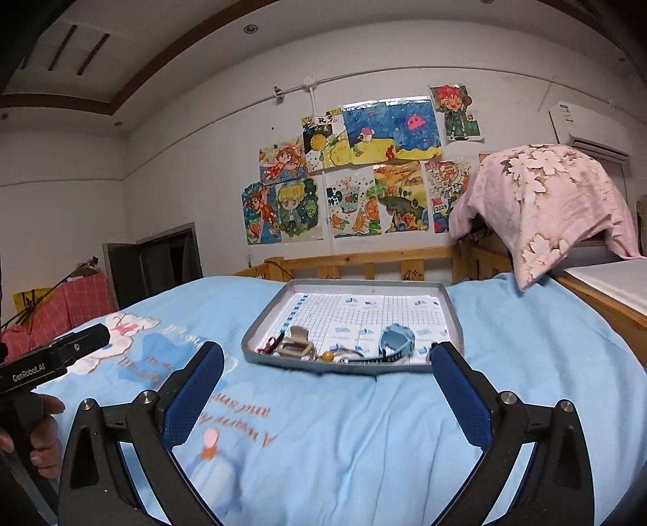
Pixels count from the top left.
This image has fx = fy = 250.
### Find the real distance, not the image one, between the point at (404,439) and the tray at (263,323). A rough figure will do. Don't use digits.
Thirty-three centimetres.

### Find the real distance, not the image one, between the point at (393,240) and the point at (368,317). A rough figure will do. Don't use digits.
Eighty-five centimetres.

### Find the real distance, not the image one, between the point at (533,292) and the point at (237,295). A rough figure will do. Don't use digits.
Sixty-one centimetres.

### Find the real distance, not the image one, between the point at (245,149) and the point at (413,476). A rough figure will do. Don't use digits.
One hundred sixty-five centimetres.

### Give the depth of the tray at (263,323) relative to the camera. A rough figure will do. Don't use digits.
Forty-five centimetres.

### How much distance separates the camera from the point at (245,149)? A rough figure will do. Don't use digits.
One hundred thirty-seven centimetres.

